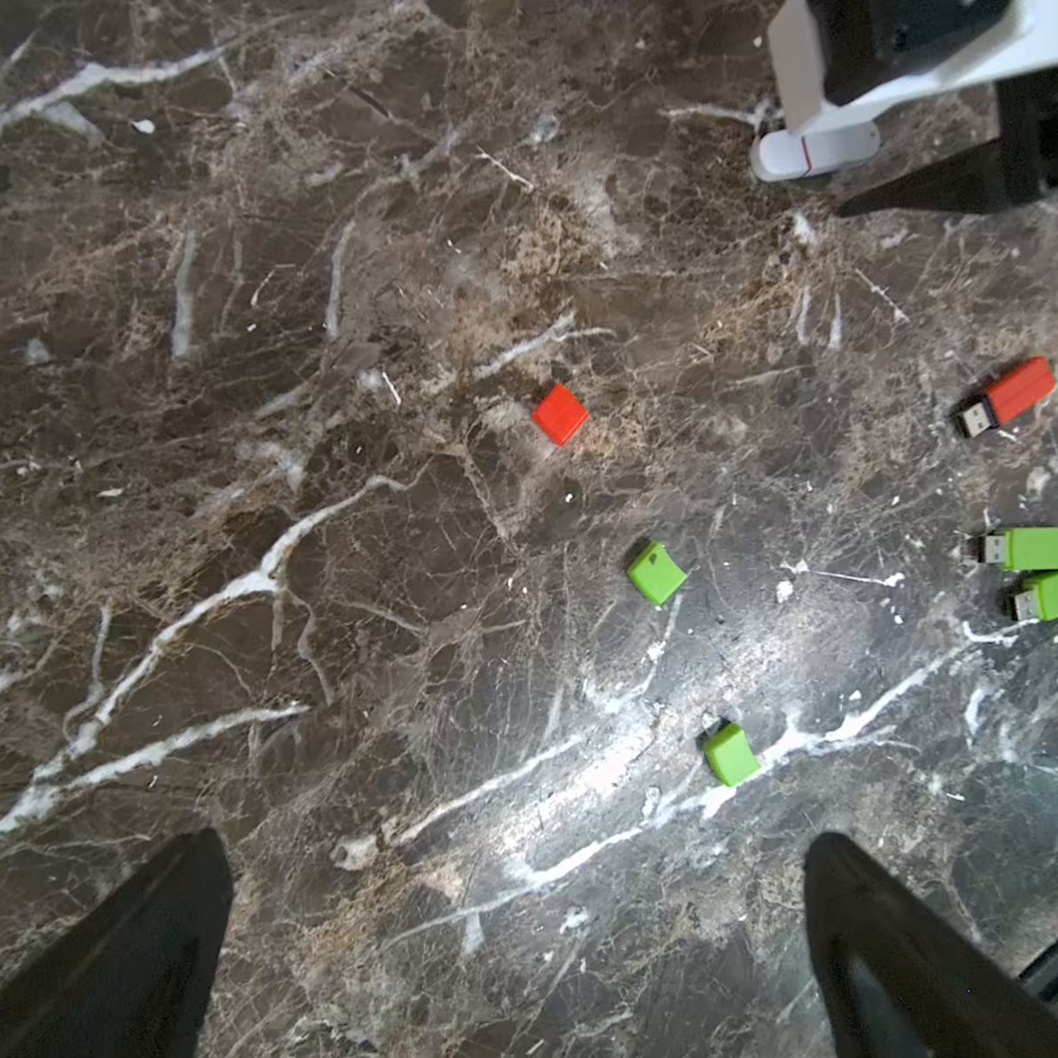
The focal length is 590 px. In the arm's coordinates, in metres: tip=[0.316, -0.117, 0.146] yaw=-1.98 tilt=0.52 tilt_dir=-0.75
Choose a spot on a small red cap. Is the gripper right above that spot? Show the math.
Small red cap: at (561, 413)
Going straight down, the gripper lands at: (444, 677)
Error right in the picture ≈ 0.046 m
Error up in the picture ≈ 0.096 m
Picture right, in the arm's axes = (cos(yaw), sin(yaw)) = (cos(-1.98), sin(-1.98)) = (-0.398, -0.917)
Picture up, in the arm's axes = (-sin(yaw), cos(yaw)) = (0.917, -0.398)
Move = error right * picture right + error up * picture up = 0.046 * (-0.398, -0.917) + 0.096 * (0.917, -0.398) = (0.070, -0.080) m
New position = tip + move = (0.316, -0.117) + (0.070, -0.080) = (0.386, -0.197) m
Distance to move = sqrt(0.070^2 + (-0.080)^2) = 0.106 m
Lined up (within 0.02 m)? 0.106 >= 0.02, so no
